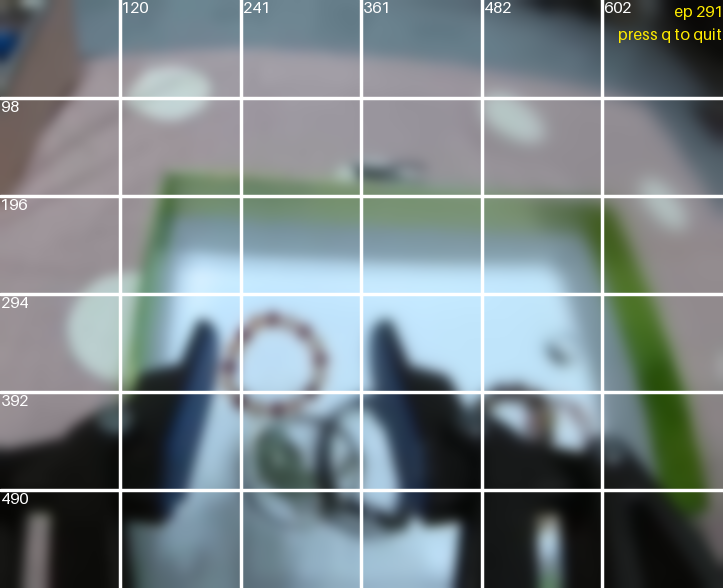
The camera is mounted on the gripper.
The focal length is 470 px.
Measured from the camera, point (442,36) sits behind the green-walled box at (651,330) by 1124 mm.
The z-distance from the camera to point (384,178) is 343 mm.
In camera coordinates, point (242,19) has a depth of 1171 mm.
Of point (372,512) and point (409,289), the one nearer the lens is point (372,512).
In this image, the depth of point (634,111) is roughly 509 mm.
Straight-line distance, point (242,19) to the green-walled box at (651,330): 1343 mm.
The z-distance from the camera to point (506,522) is 62 mm.
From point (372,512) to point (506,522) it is 148 mm.
